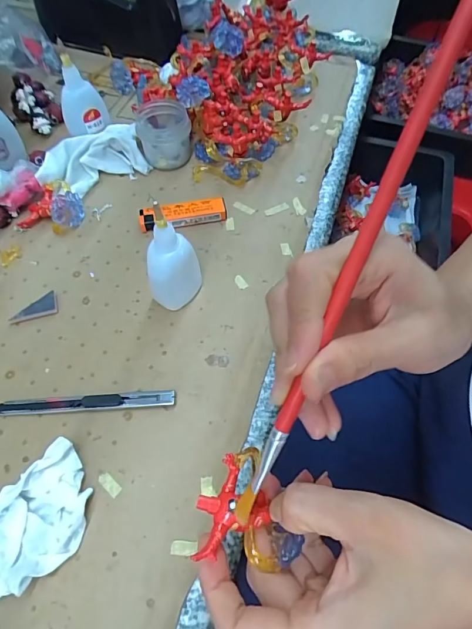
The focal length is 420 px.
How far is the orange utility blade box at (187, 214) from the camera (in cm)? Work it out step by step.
Edge pixels: (139, 221), (226, 208)
Physical size ≈ 8.3 cm
Size in the image = √((226 - 139)² + (221 - 208)²) = 88 px
Distance from the camera = focal length · physical size / size in the image = 420 · 8.3 / 88 = 39.6 cm
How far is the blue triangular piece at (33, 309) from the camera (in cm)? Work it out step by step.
Edge pixels: (10, 323), (55, 293)
Physical size ≈ 4.5 cm
Size in the image = √((55 - 10)² + (323 - 293)²) = 54 px
Distance from the camera = focal length · physical size / size in the image = 420 · 4.5 / 54 = 35.0 cm
